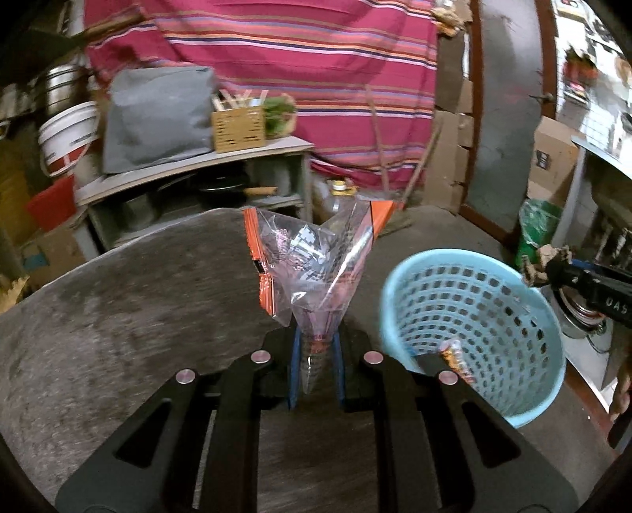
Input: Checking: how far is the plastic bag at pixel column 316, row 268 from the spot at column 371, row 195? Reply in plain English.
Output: Just about 136.3 cm.
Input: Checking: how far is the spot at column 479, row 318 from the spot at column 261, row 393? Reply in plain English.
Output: Just about 38.6 cm.
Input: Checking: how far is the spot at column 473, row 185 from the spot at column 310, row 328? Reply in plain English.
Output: Just about 167.7 cm.
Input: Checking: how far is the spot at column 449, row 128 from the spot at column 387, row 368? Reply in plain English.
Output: Just about 172.7 cm.
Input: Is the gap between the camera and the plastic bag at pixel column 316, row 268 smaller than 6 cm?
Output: No.
